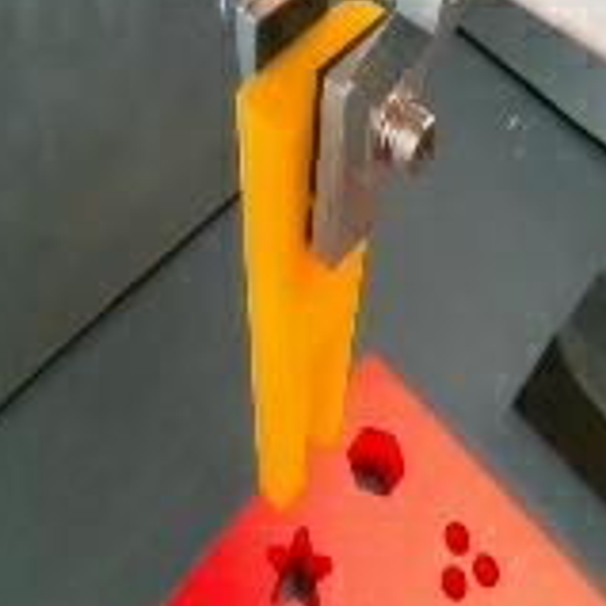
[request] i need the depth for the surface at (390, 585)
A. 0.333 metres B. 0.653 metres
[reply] A
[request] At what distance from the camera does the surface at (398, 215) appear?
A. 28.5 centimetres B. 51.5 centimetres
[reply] B
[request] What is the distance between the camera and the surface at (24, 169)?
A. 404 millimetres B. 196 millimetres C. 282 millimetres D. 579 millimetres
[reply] A
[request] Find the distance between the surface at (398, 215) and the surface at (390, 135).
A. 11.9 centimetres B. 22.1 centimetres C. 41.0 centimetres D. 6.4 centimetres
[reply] C
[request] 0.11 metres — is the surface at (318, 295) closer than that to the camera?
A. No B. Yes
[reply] A
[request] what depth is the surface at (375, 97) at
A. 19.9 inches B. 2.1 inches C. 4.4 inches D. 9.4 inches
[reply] C
